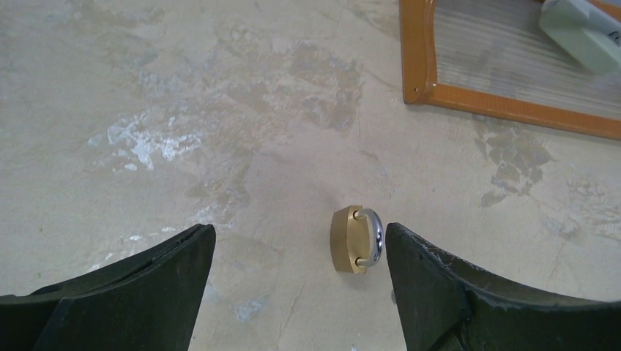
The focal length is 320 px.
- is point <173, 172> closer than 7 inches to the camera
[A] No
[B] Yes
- [A]
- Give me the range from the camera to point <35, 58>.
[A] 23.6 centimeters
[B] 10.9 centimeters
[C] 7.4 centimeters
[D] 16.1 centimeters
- [A]
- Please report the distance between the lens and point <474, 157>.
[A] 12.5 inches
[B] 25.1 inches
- [A]
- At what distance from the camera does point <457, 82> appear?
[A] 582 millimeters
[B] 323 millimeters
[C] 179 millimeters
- [B]
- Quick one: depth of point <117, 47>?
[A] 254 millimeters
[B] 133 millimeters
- [A]
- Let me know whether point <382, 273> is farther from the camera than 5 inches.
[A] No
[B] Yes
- [B]
